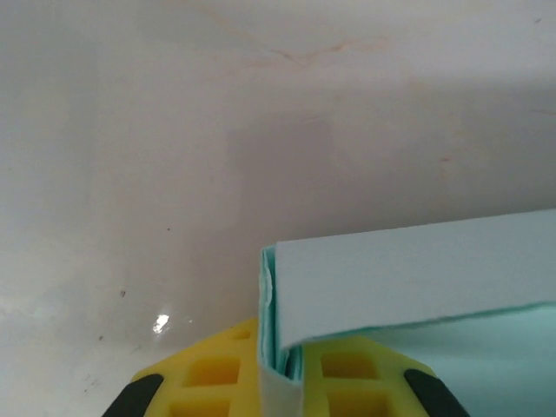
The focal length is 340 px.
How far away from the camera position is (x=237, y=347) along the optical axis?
0.073 meters

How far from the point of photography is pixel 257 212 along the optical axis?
0.311 ft

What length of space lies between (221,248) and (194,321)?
0.024 meters

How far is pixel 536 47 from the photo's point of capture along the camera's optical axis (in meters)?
0.088

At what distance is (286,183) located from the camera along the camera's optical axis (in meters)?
0.093

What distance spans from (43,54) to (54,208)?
41 millimetres

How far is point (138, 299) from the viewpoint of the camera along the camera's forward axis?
0.099m

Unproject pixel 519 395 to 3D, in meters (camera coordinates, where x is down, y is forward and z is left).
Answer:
(0.055, 0.100, -0.071)

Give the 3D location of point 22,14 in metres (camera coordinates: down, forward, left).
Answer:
(-0.049, 0.086, 0.065)

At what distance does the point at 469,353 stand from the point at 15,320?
0.133 metres

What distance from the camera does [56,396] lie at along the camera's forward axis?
10.4cm

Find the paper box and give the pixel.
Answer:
(417, 278)

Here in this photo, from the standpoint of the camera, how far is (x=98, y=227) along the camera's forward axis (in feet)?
0.313

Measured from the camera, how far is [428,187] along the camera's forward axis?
94 mm

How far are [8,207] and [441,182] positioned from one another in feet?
0.396
